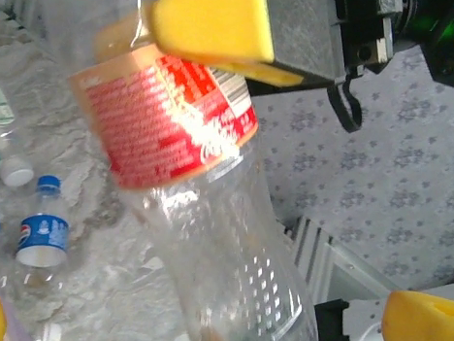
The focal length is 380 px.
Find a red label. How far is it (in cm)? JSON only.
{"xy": [169, 116], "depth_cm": 12.5}
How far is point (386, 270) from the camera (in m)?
0.781
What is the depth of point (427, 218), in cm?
68.3
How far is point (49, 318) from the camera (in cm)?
44.8
